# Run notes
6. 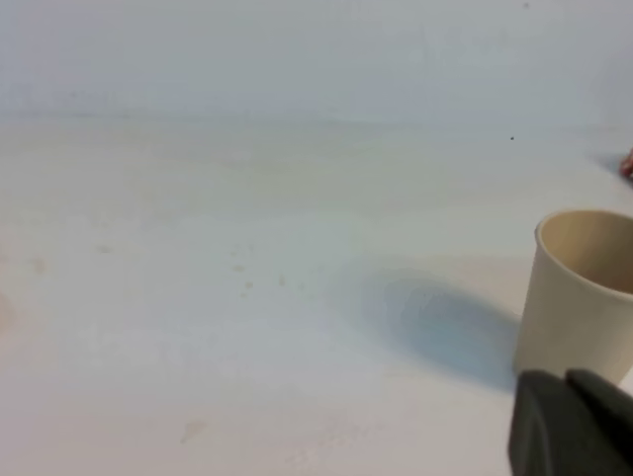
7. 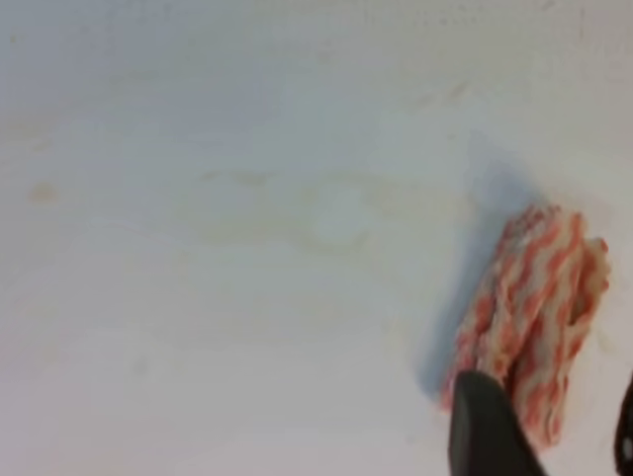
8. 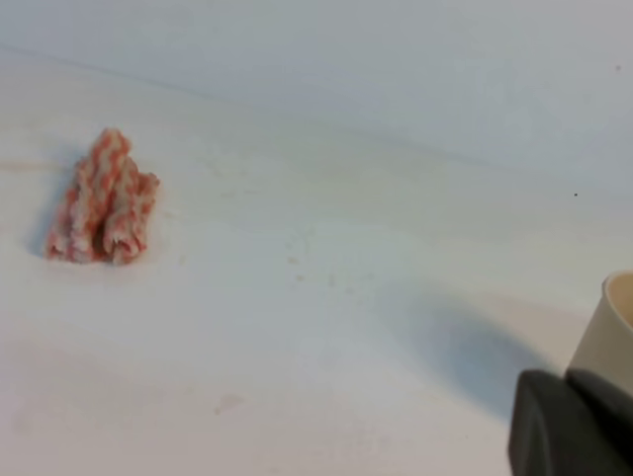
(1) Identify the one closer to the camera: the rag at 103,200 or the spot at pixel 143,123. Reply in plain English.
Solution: I'd say the rag at 103,200.
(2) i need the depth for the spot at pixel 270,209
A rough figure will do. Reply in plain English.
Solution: The camera is 0.45 metres from the spot at pixel 270,209.
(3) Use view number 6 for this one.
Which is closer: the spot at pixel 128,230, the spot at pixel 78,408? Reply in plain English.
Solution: The spot at pixel 78,408 is closer.
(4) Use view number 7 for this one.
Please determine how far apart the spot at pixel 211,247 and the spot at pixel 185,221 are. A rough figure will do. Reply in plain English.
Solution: About 0.02 metres apart.
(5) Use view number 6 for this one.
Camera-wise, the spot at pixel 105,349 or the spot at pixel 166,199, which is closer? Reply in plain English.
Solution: The spot at pixel 105,349 sits closer.
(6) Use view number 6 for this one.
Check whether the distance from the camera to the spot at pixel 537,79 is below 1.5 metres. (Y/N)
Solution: Y
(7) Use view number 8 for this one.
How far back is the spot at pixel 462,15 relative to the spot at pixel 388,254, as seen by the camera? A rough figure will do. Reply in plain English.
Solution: The spot at pixel 462,15 is 0.09 metres farther back.
